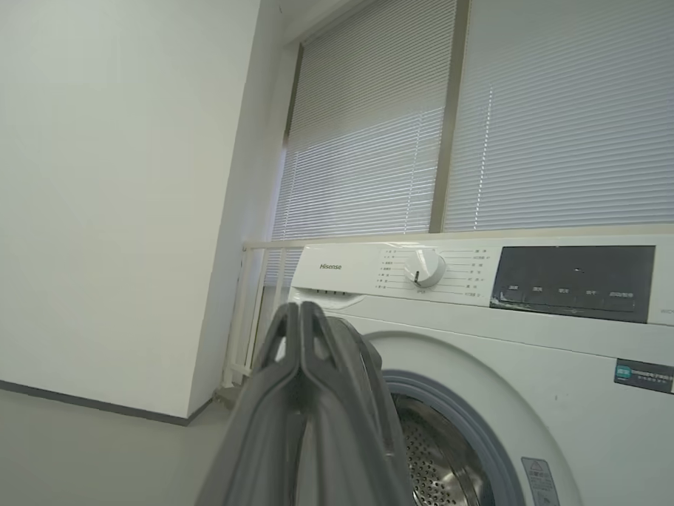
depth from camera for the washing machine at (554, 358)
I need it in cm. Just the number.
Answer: 40.3
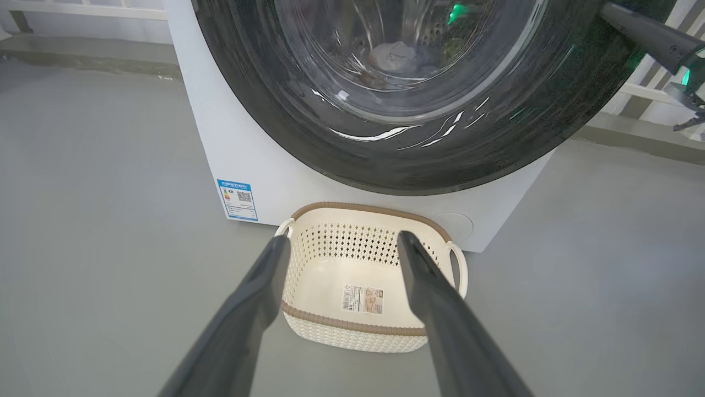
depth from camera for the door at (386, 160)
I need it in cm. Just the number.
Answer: 41.2
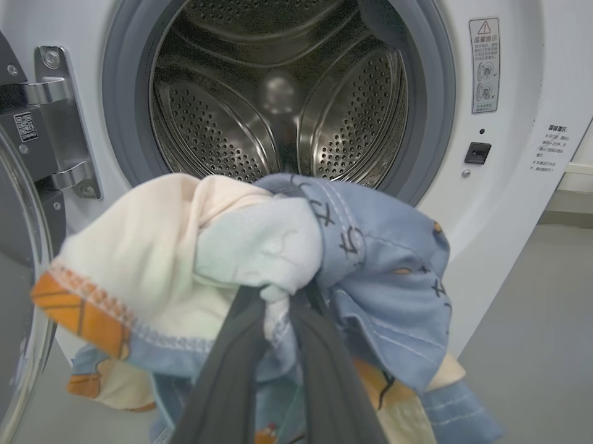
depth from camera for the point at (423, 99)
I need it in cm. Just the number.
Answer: 28.2
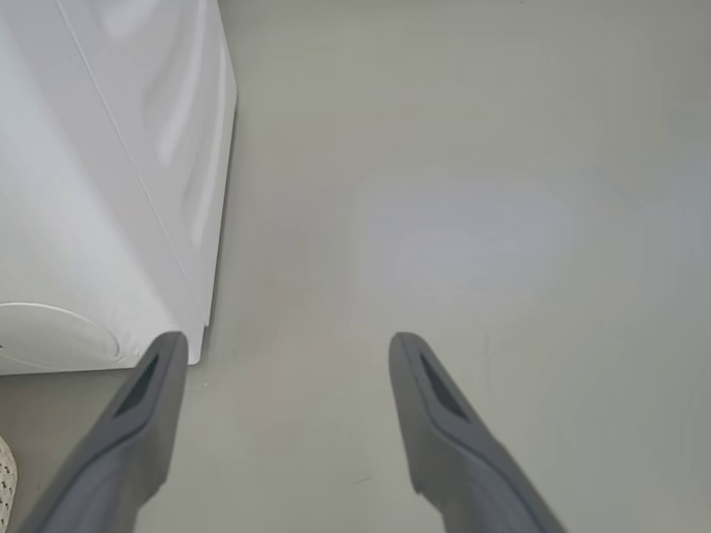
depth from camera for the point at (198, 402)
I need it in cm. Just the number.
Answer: 41.0
